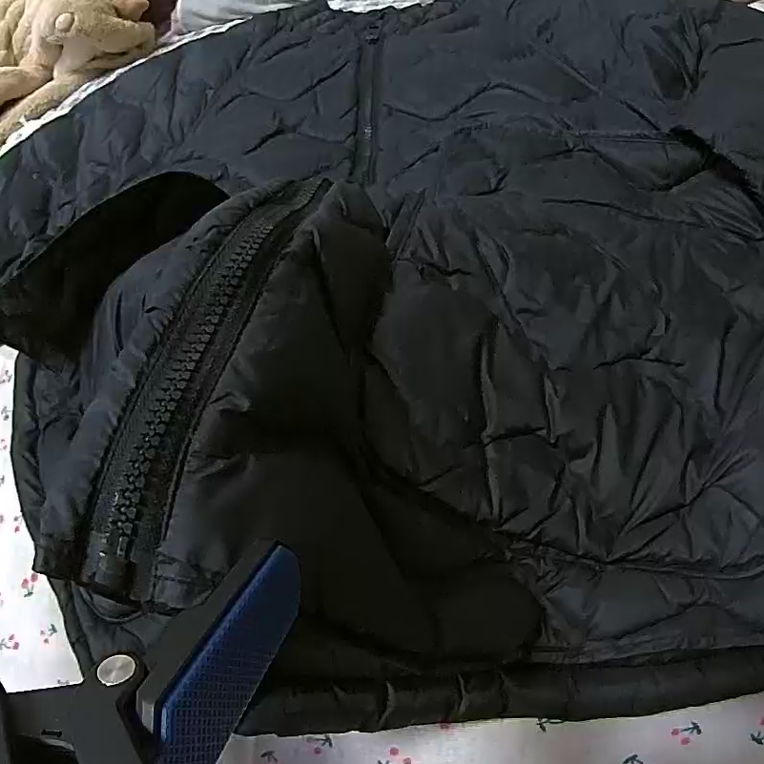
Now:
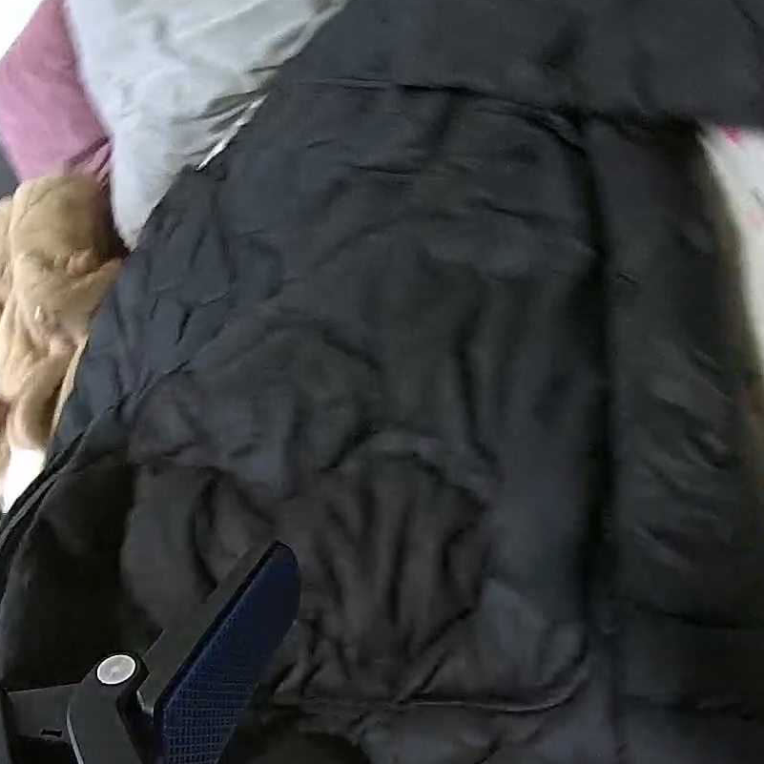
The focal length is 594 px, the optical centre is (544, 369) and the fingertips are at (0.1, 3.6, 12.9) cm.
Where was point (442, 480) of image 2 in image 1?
[684, 413]
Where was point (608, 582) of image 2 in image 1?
out of view
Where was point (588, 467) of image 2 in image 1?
out of view
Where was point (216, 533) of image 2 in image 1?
[494, 364]
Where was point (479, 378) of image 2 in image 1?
[725, 363]
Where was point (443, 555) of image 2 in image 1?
[685, 462]
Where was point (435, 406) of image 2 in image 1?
[698, 366]
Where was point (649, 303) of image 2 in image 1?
out of view
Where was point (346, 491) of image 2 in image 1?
[619, 388]
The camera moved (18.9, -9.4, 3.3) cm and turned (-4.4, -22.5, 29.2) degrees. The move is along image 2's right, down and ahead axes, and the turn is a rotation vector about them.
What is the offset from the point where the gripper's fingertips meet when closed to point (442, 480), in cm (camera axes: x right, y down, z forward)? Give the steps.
Same point in image 1: (684, 413)
Lens distortion: small
Corrected for the turn = (684, 413) rotated by (4.4, 22.5, -29.2) degrees = (953, 217)
Disparity in x = 953 - 442 = 511 px
Pixels from centre = 953 - 544 = 409 px
Depth = (focal length · move right - pixels from centre · move ahead) / disparity = (594 · 18.9 - 409 · 3.3) / 511 = (11226.6 - 1349.7) / 511 = 9876.9 / 511 = 19.3 cm
Right of the camera = (x - centre x) · depth / focal length = (442 - 544) · 19.3 / 594 = -3.3 cm
Down from the camera = (y - centre y) · depth / focal length = (480 - 369) · 19.3 / 594 = 3.6 cm
Offset = (right, down, depth) - fingertips = (-3.3, 3.6, 19.3) - (0.1, 3.6, 12.9) = (-3.4, 0.0, 6.4) cm
Between the fingers? no
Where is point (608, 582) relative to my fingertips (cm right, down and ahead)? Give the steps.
Same point in image 1: out of view, so can't triangulate
Depth by eye ≈ 14.6 cm
Right of the camera ≈ 1.6 cm
Down from the camera ≈ 5.5 cm
Offset = (right, down, depth) - fingertips = (1.6, 5.5, 14.6) - (0.1, 3.6, 12.9) = (1.5, 1.9, 1.7) cm
Between the fingers? no
